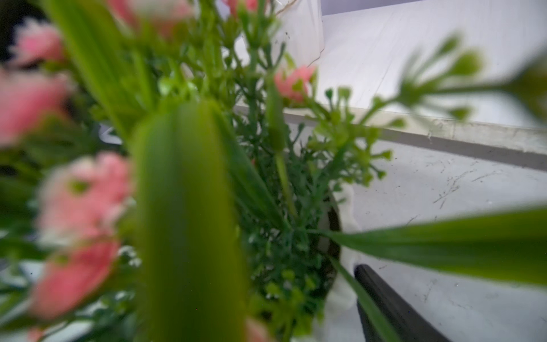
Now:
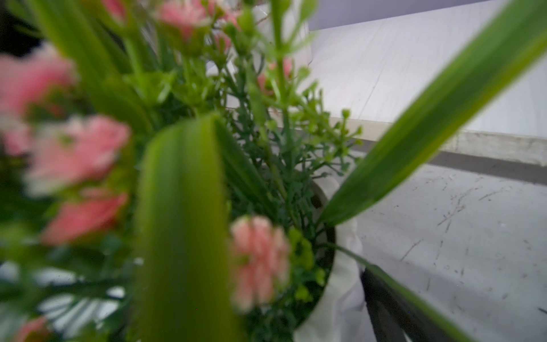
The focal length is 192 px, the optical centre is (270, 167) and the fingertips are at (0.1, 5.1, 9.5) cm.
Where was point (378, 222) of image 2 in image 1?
[381, 200]
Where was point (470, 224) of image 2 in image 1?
[462, 202]
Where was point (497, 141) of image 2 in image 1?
[487, 130]
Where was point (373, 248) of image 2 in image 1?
[376, 221]
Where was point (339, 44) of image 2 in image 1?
[351, 31]
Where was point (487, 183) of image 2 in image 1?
[481, 166]
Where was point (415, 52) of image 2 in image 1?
[423, 43]
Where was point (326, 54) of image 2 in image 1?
[338, 42]
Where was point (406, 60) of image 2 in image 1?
[416, 51]
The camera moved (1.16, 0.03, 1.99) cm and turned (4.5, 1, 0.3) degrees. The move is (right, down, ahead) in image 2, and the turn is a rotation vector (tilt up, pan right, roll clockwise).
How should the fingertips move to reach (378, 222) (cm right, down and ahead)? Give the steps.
Match in image 1: (381, 200)
Lens distortion: small
Without the rotation = (381, 200) rotated by (-4.5, -1, -0.3) degrees = (379, 215)
Disparity in y = 215 - 222 = -7 px, too small to triangulate
Estimated depth ≈ 14.7 cm
Right of the camera ≈ 8.3 cm
Down from the camera ≈ 3.9 cm
Offset = (right, down, depth) - fingertips = (8.3, 3.9, 14.7) - (0.1, 5.1, 9.5) = (8.2, -1.2, 5.2) cm
Between the fingers? no
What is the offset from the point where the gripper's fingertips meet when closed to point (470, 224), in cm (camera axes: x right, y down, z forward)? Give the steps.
Match in image 1: (462, 202)
Lens distortion: small
Without the rotation = (462, 202) rotated by (-4.5, -1, -0.3) degrees = (459, 216)
Disparity in x = 459 - 470 = -11 px
Pixels from centre = 459 - 270 = 189 px
Depth = (focal length * move right - pixels from centre * move ahead) / disparity = (192 * 1.16 - 189 * 1.99) / (-11) = (222.72 - 376.11) / (-11) = -153.39 / (-11) = 13.9 cm
Right of the camera ≈ 14.6 cm
Down from the camera ≈ 3.9 cm
Offset = (right, down, depth) - fingertips = (14.6, 3.9, 13.9) - (0.1, 5.1, 9.5) = (14.5, -1.2, 4.4) cm
Between the fingers? no
